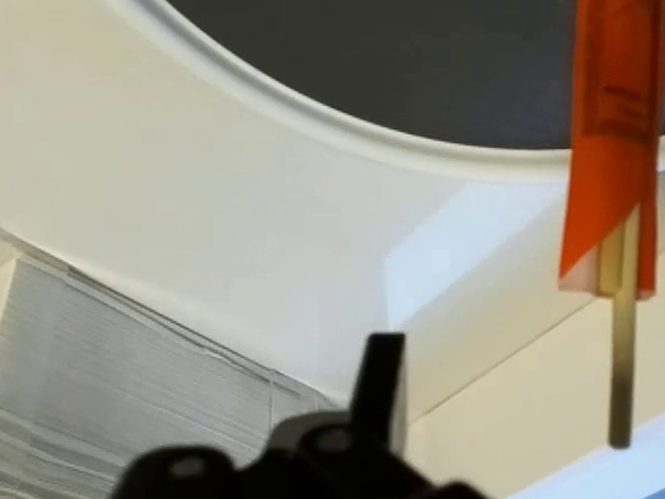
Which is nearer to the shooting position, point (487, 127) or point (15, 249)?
point (487, 127)

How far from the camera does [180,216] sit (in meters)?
0.492

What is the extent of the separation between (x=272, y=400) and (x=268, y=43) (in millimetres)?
313

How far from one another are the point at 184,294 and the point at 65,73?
0.176 metres

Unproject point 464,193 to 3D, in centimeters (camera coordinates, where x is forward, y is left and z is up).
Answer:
(47.7, -7.6, 3.2)

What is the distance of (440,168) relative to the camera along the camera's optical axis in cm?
42.0

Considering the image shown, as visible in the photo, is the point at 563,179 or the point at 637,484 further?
the point at 637,484

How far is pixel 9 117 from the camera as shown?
1.430 ft

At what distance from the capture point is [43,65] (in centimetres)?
41.2

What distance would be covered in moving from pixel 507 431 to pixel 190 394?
222 mm

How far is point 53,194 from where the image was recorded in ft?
1.569

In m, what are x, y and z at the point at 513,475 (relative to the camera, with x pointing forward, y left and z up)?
(0.570, -0.127, -0.160)

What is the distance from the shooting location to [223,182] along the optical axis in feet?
1.543

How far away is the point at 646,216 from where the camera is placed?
15.5 cm

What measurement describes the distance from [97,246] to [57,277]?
3.2cm

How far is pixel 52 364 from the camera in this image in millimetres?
492

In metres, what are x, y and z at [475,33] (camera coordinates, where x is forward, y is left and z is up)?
(0.370, -0.064, 0.096)

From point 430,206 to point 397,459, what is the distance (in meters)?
0.381

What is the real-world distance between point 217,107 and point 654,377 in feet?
0.996

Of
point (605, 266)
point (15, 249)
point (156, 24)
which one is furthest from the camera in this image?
point (15, 249)

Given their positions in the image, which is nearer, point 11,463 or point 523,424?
point 11,463

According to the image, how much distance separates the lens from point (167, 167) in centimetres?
46.1

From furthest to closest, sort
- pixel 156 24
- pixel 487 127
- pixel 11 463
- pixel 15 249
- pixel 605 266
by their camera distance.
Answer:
pixel 15 249, pixel 11 463, pixel 487 127, pixel 156 24, pixel 605 266
